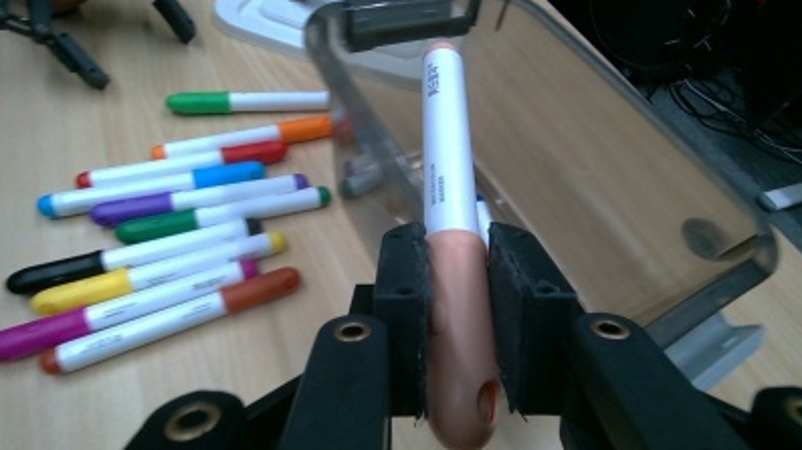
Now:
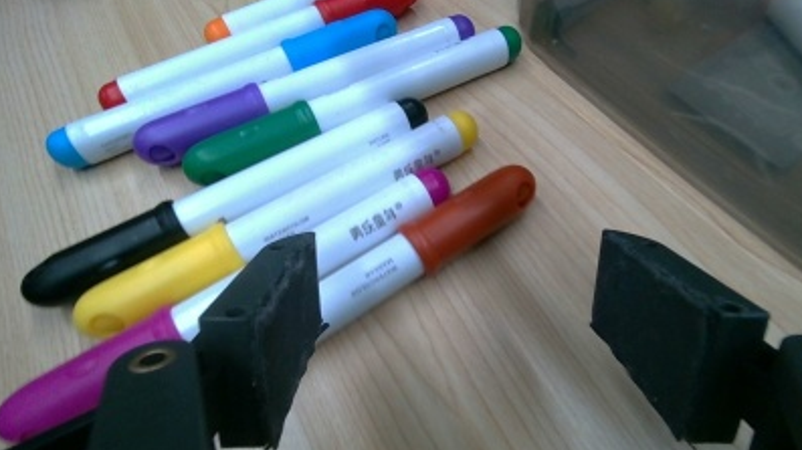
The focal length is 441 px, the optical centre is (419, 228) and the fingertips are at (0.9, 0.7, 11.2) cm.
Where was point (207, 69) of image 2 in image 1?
[145, 176]
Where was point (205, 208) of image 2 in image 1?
[120, 258]
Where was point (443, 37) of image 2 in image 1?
[287, 185]
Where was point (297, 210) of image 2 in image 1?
[171, 269]
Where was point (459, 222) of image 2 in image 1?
[249, 292]
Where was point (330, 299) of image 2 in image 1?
[169, 318]
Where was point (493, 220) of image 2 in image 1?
[270, 293]
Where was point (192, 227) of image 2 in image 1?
[110, 266]
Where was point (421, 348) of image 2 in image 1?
[214, 351]
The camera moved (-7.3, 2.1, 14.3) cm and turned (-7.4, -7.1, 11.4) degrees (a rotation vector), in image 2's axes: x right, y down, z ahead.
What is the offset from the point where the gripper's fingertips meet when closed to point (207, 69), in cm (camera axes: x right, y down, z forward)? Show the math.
Match in image 1: (145, 176)
Lens distortion: small
With the camera's turn undone = (145, 176) rotated by (7.4, 7.1, -11.4) degrees = (202, 171)
Shift in y = 171 − 69 = 102 px
Pixels from centre = 171 − 228 = -57 px
Depth = (focal length × move down − pixels from centre × move ahead) / shift = (441 × 2.1 − (-57) × 14.3) / 102 = (926.1 − (-815.1)) / 102 = 1741.2 / 102 = 17.1 cm
Right of the camera = (x − centre x) × depth / focal length = (207 − 419) × 17.1 / 441 = -8.2 cm
Down from the camera = (y − centre y) × depth / focal length = (69 − 228) × 17.1 / 441 = -6.2 cm
From the fingertips = (right, down, depth) − fingertips = (-8.2, -6.2, 17.1) − (0.9, 0.7, 11.2) = (-9.1, -6.9, 5.9) cm
Would closing now pinch that exact spot? no
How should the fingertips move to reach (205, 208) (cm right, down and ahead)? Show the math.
Match in image 1: (120, 258)
Lens distortion: small
With the camera's turn undone = (120, 258) rotated by (7.4, 7.1, -11.4) degrees = (201, 250)
Shift in y = 250 − 208 = 42 px
Pixels from centre = 250 − 228 = 22 px
Depth = (focal length × move down − pixels from centre × move ahead) / shift = (441 × 2.1 − 22 × 14.3) / 42 = (926.1 − 314.6) / 42 = 611.5 / 42 = 14.6 cm
Right of the camera = (x − centre x) × depth / focal length = (205 − 419) × 14.6 / 441 = -7.1 cm
Down from the camera = (y − centre y) × depth / focal length = (208 − 228) × 14.6 / 441 = -0.7 cm
From the fingertips = (right, down, depth) − fingertips = (-7.1, -0.7, 14.6) − (0.9, 0.7, 11.2) = (-8.0, -1.4, 3.4) cm
Would closing now pinch that exact spot? no
